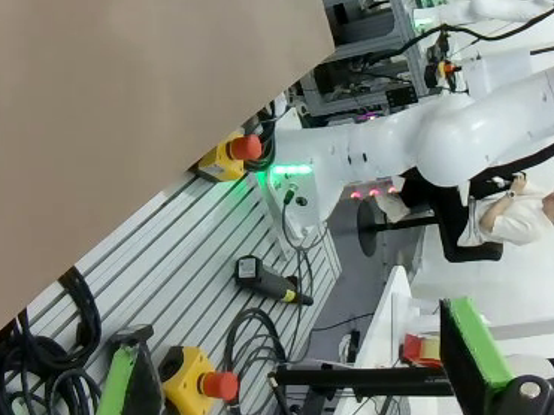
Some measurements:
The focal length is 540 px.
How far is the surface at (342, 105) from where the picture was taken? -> 293.2 centimetres
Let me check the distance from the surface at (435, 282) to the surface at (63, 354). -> 354.8 centimetres
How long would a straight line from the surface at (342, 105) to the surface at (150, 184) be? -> 249.5 centimetres
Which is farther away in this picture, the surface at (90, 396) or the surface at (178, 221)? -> The surface at (178, 221)
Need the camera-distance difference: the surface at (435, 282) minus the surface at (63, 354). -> 324.5 centimetres
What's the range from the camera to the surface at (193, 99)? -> 61.6 centimetres
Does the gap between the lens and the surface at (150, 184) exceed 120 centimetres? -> Nope
